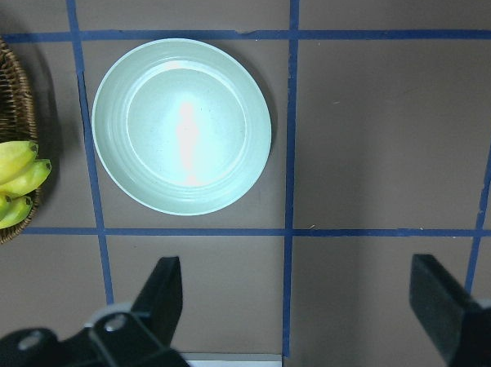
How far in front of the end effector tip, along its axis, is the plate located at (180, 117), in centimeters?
29.0 cm.

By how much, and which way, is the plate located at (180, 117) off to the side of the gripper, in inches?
4.6 in to the left.

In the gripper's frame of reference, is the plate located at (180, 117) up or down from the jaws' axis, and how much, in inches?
1.6 in up.

